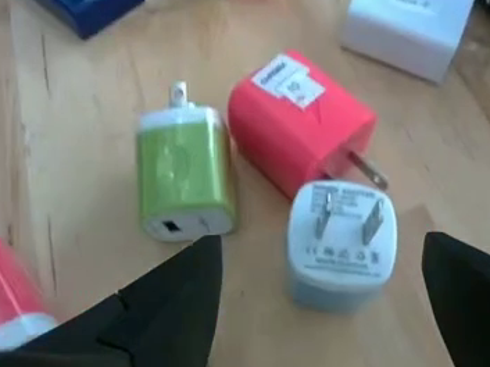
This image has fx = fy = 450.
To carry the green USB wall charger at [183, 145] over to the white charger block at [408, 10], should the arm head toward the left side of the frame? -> no
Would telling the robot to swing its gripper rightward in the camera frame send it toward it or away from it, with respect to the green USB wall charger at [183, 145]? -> away from it
